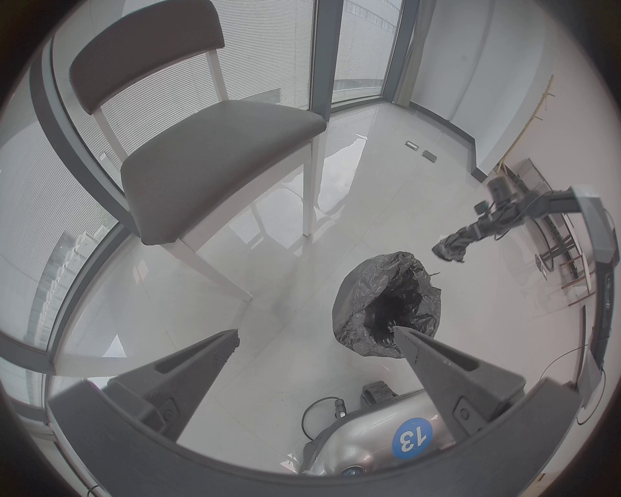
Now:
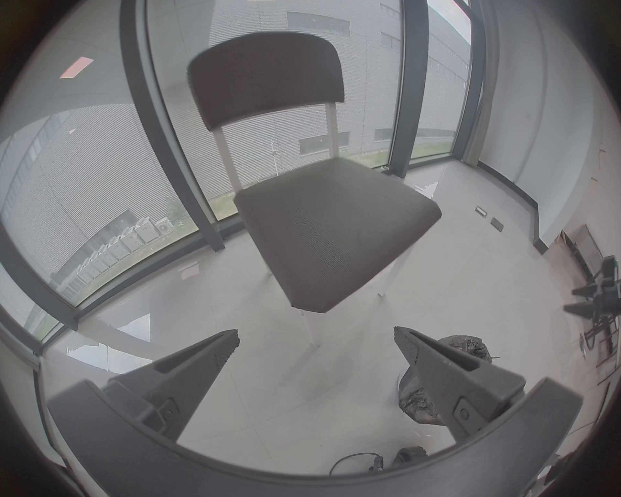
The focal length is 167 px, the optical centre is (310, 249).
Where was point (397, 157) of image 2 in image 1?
[318, 101]
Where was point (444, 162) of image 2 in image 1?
[374, 105]
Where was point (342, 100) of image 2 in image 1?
[222, 45]
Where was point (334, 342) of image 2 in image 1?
[266, 292]
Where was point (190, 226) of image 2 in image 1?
[111, 219]
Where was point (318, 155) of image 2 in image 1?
hidden
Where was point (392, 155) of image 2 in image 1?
[312, 100]
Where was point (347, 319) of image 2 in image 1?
[275, 266]
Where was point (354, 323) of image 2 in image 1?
[283, 268]
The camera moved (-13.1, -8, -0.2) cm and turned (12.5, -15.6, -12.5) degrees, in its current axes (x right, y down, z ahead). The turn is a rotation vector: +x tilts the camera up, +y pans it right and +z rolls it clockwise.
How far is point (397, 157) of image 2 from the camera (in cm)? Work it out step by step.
Same point in image 1: (318, 101)
Lens distortion: too large to triangulate
Depth by eye ≈ 117.9 cm
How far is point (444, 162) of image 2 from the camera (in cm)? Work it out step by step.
Same point in image 1: (374, 105)
Lens distortion: too large to triangulate
Depth by eye ≈ 155.6 cm
